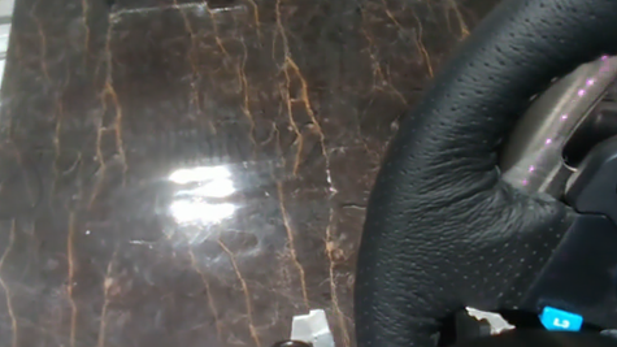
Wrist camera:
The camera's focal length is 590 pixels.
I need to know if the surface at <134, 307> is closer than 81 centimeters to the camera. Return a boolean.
true

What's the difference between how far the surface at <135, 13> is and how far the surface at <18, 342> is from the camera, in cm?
15.6 centimeters

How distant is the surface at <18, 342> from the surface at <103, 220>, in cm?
9.2 centimeters

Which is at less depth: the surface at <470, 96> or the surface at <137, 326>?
the surface at <470, 96>

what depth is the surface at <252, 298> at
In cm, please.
36.7 centimeters

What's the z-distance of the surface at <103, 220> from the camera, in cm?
40.0 centimeters

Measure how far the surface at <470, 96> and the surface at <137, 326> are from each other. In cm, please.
26.2 centimeters

